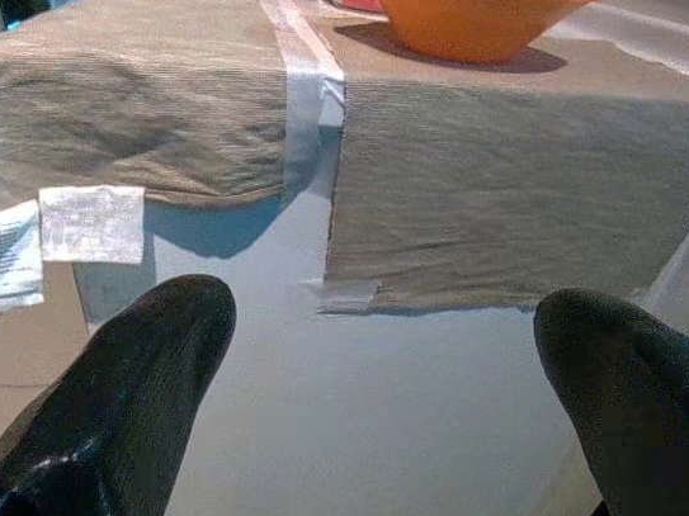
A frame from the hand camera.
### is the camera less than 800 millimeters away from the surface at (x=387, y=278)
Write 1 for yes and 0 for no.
1

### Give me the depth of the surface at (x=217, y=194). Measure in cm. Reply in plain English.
The surface at (x=217, y=194) has a depth from the camera of 35.1 centimeters.

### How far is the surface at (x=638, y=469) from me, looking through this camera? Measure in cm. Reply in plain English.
The surface at (x=638, y=469) is at a depth of 7.4 centimeters.

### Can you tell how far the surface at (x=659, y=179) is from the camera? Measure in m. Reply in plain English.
The camera is separated from the surface at (x=659, y=179) by 0.413 meters.

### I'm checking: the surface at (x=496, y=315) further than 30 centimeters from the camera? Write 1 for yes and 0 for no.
1

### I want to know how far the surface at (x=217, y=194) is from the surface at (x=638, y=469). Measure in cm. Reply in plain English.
The actual distance between the surface at (x=217, y=194) and the surface at (x=638, y=469) is close to 31.5 centimeters.

